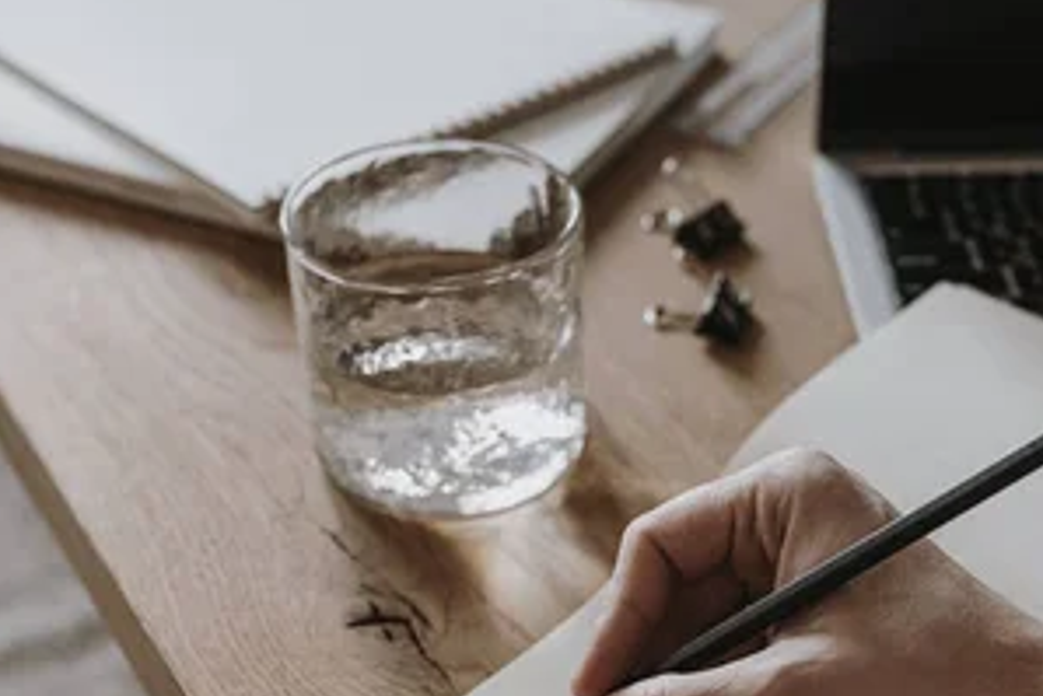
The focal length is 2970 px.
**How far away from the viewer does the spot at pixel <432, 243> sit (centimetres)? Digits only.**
89.7

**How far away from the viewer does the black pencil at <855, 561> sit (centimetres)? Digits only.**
73.0

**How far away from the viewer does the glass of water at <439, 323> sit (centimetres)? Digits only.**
83.1

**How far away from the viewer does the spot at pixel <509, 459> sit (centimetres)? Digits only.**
84.7

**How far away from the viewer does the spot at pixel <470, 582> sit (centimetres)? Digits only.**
82.6

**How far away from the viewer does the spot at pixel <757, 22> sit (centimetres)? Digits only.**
109.7

